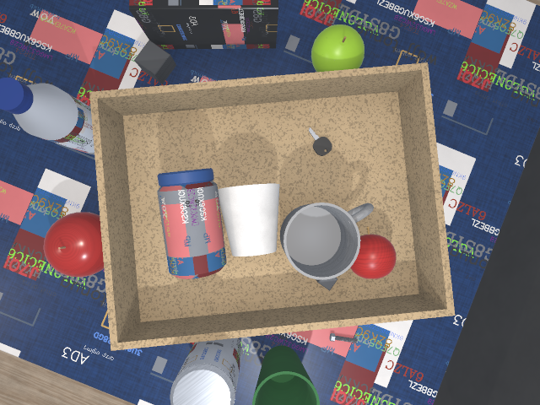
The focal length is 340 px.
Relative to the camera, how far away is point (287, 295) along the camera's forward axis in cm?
46.4

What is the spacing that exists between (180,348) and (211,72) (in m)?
0.384

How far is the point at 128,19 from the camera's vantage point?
0.473 meters

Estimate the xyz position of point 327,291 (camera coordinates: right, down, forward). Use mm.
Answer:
(79, 122, 465)

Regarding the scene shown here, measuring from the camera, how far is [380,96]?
47.4cm

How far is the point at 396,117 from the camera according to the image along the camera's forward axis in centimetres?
47.4

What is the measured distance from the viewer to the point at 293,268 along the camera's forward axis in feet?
1.527

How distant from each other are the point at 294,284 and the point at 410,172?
0.718 feet

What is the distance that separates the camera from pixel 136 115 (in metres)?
0.467

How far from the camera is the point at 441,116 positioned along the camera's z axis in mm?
478

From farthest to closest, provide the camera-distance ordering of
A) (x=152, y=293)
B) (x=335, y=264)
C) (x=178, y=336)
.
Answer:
(x=152, y=293) → (x=335, y=264) → (x=178, y=336)

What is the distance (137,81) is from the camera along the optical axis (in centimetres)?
47.1

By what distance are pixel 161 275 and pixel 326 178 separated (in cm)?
26.2

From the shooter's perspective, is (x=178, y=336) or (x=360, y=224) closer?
(x=178, y=336)

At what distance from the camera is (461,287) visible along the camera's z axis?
472 millimetres

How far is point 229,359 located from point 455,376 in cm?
55.6

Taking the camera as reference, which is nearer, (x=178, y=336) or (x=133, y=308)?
(x=178, y=336)

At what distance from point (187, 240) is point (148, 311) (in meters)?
0.158

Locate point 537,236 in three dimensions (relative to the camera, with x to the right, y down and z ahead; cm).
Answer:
(49.9, 6.4, 63.1)

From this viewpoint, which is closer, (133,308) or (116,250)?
(116,250)

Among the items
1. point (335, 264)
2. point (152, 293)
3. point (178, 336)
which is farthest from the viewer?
point (152, 293)

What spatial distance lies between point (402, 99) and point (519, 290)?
17.34 inches

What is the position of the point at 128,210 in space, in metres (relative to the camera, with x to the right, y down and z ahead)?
(-0.190, 0.011, 0.455)
